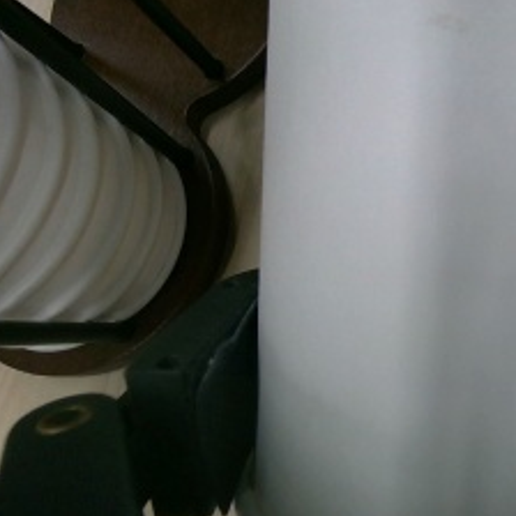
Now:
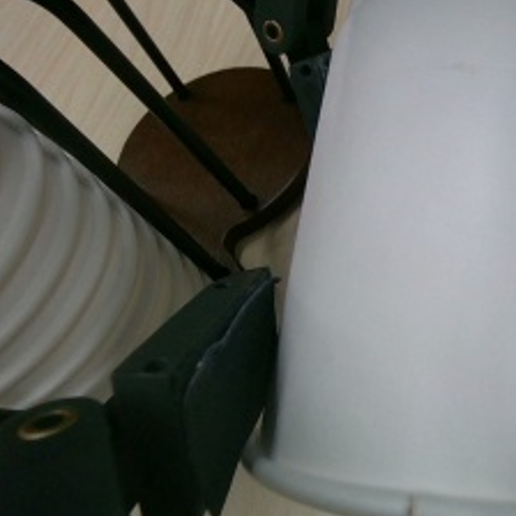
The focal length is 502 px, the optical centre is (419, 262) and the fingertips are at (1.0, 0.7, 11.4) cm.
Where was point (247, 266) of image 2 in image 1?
[215, 150]
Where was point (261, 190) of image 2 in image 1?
[228, 55]
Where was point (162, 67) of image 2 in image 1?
out of view
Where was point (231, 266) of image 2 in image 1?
[195, 148]
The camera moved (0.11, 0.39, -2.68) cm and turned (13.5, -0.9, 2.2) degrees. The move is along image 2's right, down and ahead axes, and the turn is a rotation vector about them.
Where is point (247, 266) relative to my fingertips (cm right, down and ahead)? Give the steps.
Same point in image 1: (215, 150)
Lens distortion: small
Corrected for the turn = (215, 150) rotated by (-13.5, 0.9, -2.2) degrees = (227, 278)
Disparity in x = 227 − 247 = -20 px
Pixels from centre = 227 − 419 = -192 px
Depth = (focal length × move right − pixels from centre × move ahead) / disparity = (502 × 0.11 − (-192) × (-2.68)) / (-20) = (55.22 − 514.56) / (-20) = -459.34 / (-20) = 23.0 cm
Right of the camera = (x − centre x) × depth / focal length = (247 − 419) × 23.0 / 502 = -7.9 cm
Down from the camera = (y − centre y) × depth / focal length = (266 − 262) × 23.0 / 502 = 0.2 cm
Offset = (right, down, depth) − fingertips = (-7.9, 0.2, 23.0) − (1.0, 0.7, 11.4) = (-8.9, -0.5, 11.6) cm
Between the fingers? no
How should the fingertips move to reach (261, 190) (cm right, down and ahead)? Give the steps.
Same point in image 1: (228, 55)
Lens distortion: small
Corrected for the turn = (228, 55) rotated by (-13.5, 0.9, -2.2) degrees = (244, 191)
Disparity in x = 244 − 261 = -17 px
Pixels from centre = 244 − 419 = -175 px
Depth = (focal length × move right − pixels from centre × move ahead) / disparity = (502 × 0.11 − (-175) × (-2.68)) / (-17) = (55.22 − 469) / (-17) = -413.78 / (-17) = 24.3 cm
Right of the camera = (x − centre x) × depth / focal length = (261 − 419) × 24.3 / 502 = -7.6 cm
Down from the camera = (y − centre y) × depth / focal length = (190 − 262) × 24.3 / 502 = -3.5 cm
Offset = (right, down, depth) − fingertips = (-7.6, -3.5, 24.3) − (1.0, 0.7, 11.4) = (-8.6, -4.2, 12.9) cm
Between the fingers? no
